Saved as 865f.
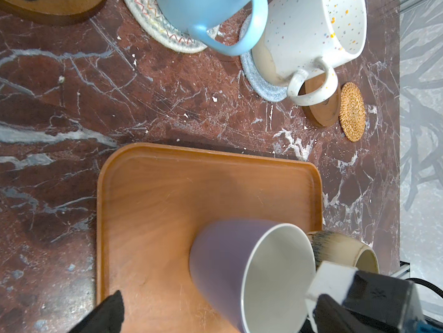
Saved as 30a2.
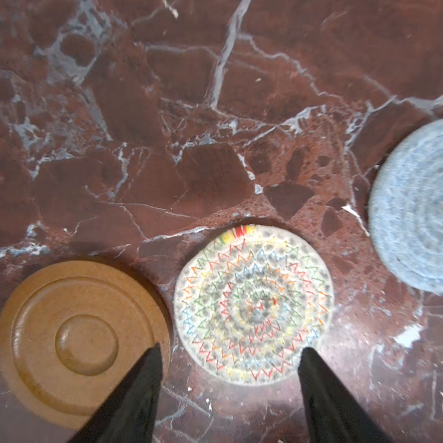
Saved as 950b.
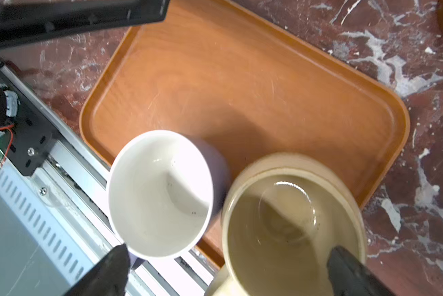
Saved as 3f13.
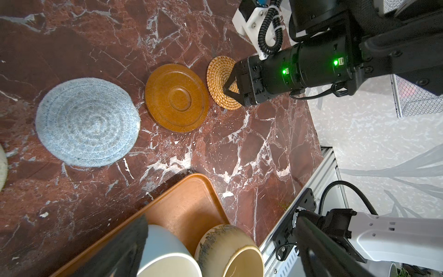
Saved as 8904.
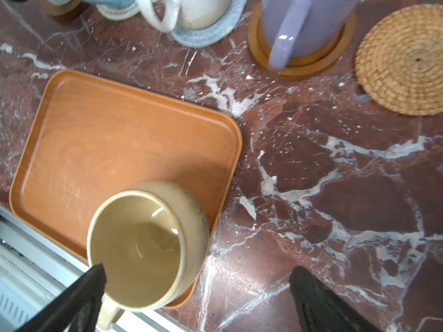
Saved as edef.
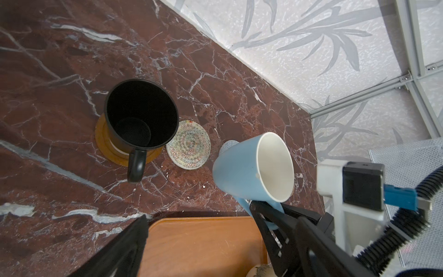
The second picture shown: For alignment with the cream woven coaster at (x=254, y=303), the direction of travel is right.
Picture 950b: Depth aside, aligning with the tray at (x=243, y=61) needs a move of 0.02 m to the right and 0.03 m up.
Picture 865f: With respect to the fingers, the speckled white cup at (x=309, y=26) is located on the right.
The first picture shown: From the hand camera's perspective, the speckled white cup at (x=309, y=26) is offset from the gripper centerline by 0.12 m up.
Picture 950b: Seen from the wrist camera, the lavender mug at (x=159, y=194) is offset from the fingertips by 0.06 m to the left.
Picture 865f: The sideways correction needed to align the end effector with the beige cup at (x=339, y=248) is 0.14 m to the right.
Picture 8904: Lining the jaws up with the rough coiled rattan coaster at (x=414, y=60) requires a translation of 0.22 m to the right and 0.09 m up.
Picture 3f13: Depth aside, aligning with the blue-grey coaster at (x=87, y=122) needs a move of 0.17 m to the left and 0.02 m up.
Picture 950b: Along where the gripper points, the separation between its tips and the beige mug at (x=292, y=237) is 0.08 m.
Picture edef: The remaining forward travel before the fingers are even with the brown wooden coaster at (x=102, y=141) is 0.16 m.
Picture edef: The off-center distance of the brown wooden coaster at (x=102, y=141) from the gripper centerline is 0.19 m to the left.
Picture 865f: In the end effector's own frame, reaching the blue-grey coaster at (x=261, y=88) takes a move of 0.06 m to the right, 0.07 m up and 0.23 m forward.
